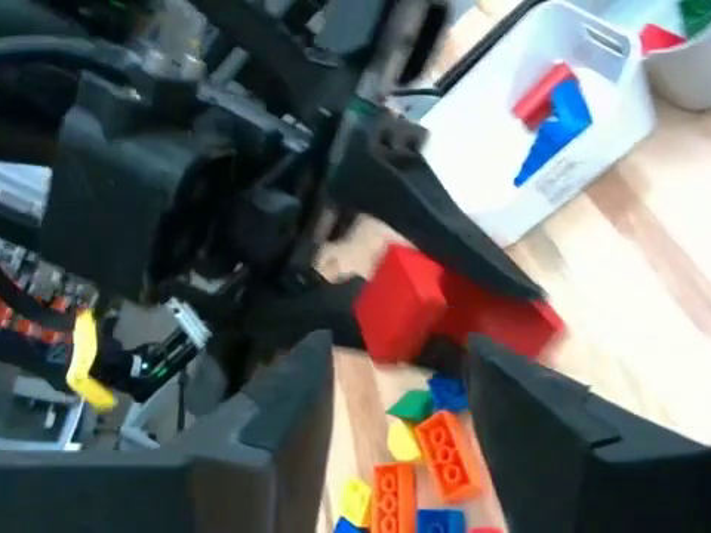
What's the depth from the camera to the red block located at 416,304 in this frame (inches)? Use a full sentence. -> The estimated depth of the red block located at 416,304 from the camera is 5.8 inches.
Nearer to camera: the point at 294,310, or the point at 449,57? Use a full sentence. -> Checking the point at 294,310 against the point at 449,57, the one with less depth is the point at 294,310.
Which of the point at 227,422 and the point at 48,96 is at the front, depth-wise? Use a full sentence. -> Of the two, the point at 227,422 and the point at 48,96, the one nearest the camera is the point at 227,422.
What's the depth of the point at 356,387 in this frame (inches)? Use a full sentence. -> Looking through the camera, the point at 356,387 is about 20.1 inches away.
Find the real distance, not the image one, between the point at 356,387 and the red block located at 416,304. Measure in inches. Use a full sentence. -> The distance from the point at 356,387 to the red block located at 416,304 is 15.1 inches.
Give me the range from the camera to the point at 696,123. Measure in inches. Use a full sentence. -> The z-distance from the camera to the point at 696,123 is 14.6 inches.
